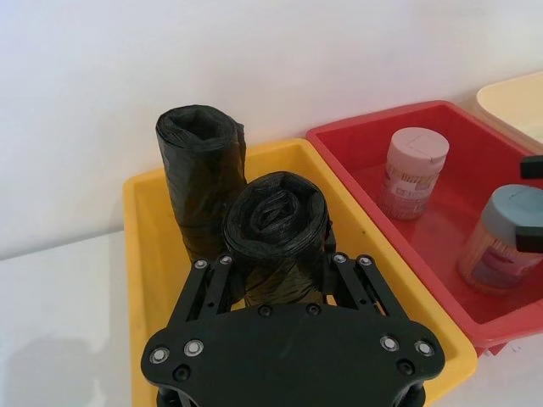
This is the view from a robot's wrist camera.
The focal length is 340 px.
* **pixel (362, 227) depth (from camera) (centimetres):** 24
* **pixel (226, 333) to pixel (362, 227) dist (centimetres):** 16
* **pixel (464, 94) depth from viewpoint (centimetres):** 41
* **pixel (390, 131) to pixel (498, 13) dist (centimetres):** 16
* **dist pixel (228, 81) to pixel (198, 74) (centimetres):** 3
